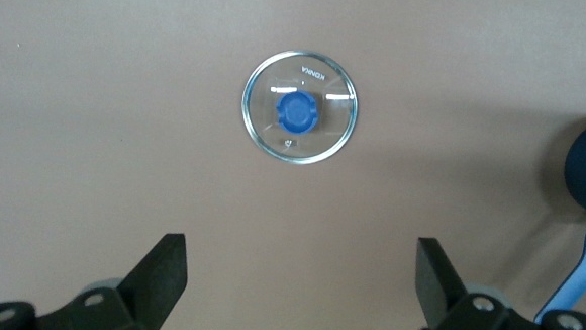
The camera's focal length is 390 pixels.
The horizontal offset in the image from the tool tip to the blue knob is 3 centimeters to the left.
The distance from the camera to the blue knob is 54 centimeters.
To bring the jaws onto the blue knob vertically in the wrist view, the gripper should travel 4 centimeters up.
